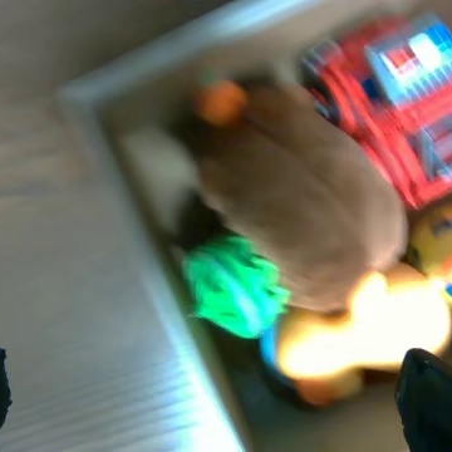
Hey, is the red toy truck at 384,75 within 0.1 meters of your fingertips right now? no
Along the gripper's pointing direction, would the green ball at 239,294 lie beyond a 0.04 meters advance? yes
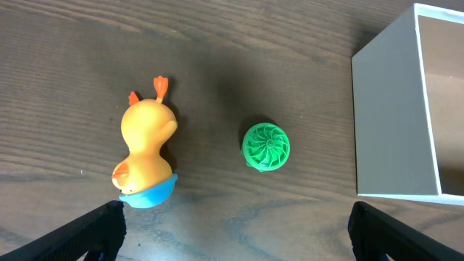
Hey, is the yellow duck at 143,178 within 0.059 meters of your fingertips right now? no
